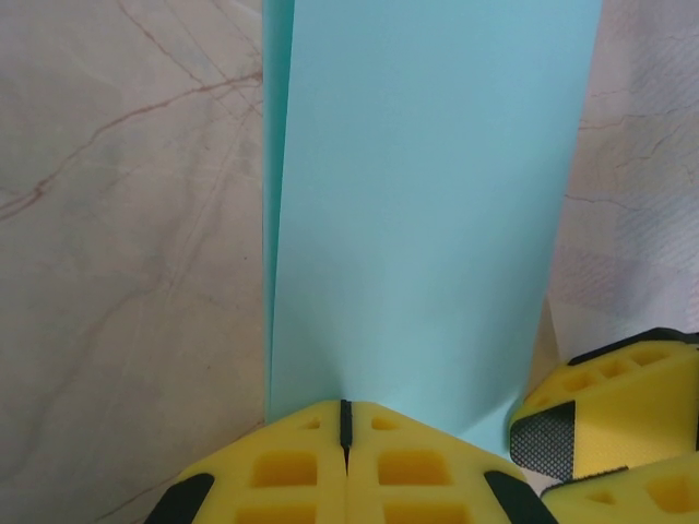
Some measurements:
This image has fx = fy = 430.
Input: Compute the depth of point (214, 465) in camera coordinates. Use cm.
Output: 6.4 cm
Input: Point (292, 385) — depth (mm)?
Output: 85 mm
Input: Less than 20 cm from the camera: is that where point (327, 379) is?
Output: Yes
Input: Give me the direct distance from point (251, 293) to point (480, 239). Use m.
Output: 0.065 m
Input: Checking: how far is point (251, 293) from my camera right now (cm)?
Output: 7.6 cm
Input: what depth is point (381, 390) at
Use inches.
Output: 4.0 in
